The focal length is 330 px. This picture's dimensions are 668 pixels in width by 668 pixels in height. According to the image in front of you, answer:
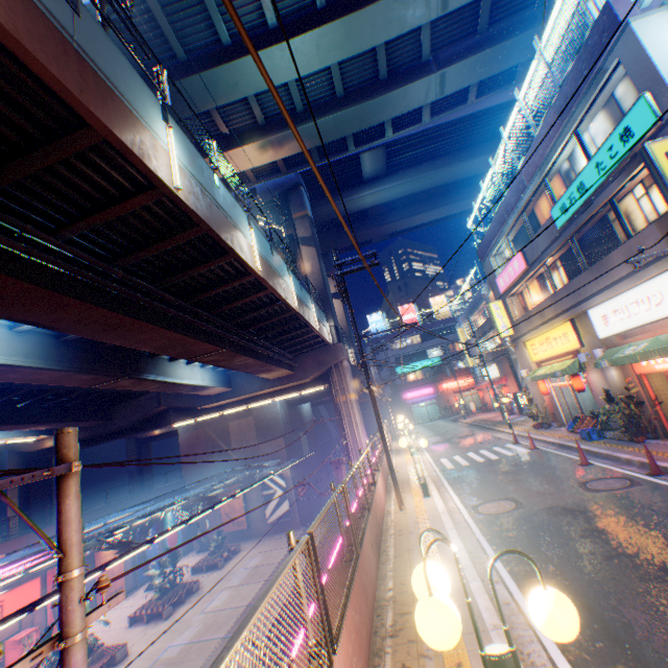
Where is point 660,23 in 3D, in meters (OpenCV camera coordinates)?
(8.67, -8.25, 8.88)

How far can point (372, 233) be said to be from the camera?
136 feet

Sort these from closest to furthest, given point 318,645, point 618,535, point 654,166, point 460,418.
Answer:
point 318,645 → point 618,535 → point 654,166 → point 460,418

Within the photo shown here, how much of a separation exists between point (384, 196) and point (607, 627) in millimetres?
35507

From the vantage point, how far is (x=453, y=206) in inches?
1570

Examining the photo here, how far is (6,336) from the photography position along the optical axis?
11844 mm

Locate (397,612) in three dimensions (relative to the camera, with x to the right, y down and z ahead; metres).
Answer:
(1.09, 4.80, 5.76)

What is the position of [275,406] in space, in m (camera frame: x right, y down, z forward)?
(-6.56, 8.07, 37.16)

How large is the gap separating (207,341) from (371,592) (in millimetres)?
11379

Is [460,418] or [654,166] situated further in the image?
[460,418]

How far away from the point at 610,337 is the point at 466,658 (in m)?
13.8

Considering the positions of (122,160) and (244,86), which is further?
(244,86)

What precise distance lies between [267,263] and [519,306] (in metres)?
16.6

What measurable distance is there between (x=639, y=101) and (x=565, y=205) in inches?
176

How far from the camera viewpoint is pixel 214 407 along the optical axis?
2908 centimetres

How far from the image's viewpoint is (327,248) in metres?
42.6

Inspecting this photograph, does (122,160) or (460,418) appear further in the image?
(460,418)

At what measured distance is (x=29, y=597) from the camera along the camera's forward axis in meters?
20.2

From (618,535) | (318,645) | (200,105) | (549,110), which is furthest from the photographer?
(200,105)

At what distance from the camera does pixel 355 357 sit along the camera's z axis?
41.0m

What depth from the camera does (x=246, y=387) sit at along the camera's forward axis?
1079 inches

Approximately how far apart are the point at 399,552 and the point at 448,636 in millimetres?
7059

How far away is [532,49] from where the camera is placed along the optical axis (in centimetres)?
2161
